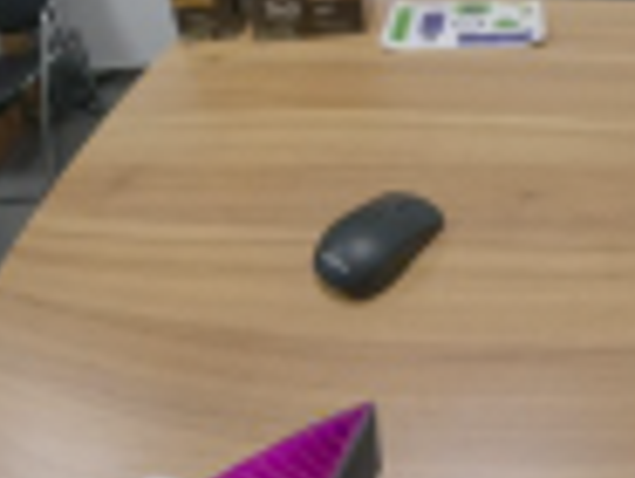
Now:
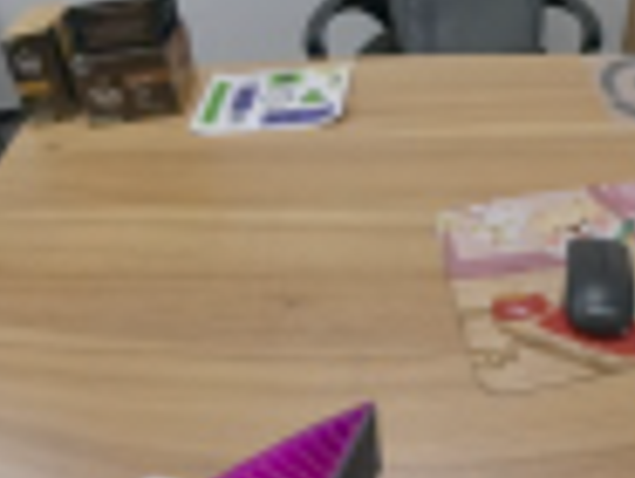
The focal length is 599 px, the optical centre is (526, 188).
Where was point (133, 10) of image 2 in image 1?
out of view
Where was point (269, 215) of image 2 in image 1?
[487, 119]
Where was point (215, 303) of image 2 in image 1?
[440, 195]
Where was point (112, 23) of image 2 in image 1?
out of view
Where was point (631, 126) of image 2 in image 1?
out of view
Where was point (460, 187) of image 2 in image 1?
out of view
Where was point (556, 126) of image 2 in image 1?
out of view
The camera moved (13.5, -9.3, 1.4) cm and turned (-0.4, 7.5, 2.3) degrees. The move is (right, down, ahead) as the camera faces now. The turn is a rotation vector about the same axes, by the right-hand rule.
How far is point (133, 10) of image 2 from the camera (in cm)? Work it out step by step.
Same point in image 1: out of view, so can't triangulate
Depth ≈ 56.2 cm
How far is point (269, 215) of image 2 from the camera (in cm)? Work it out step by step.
Same point in image 1: (487, 119)
Lens distortion: too large to triangulate
Depth ≈ 54.5 cm
